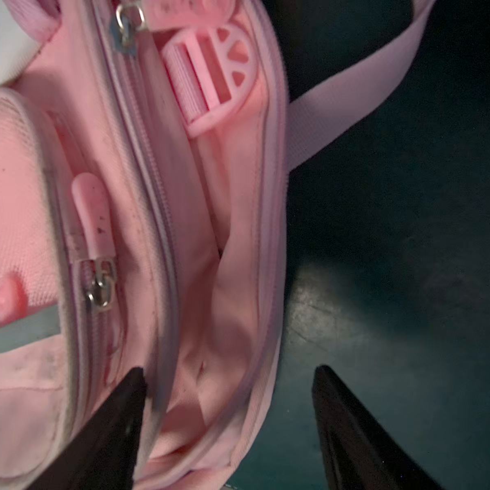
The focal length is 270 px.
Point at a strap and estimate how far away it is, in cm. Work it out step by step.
Position in the image: (326, 111)
Opposite edges: (348, 68), (379, 105)
Apparent span = √((379 − 348)² + (105 − 68)²) = 48 px
Physical span ≈ 1.9 cm
Depth = focal length × physical span ÷ apparent span = 270 × 1.9 ÷ 48 = 10.7 cm
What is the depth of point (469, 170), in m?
0.10
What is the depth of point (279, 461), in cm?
16.3
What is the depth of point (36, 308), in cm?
11.1
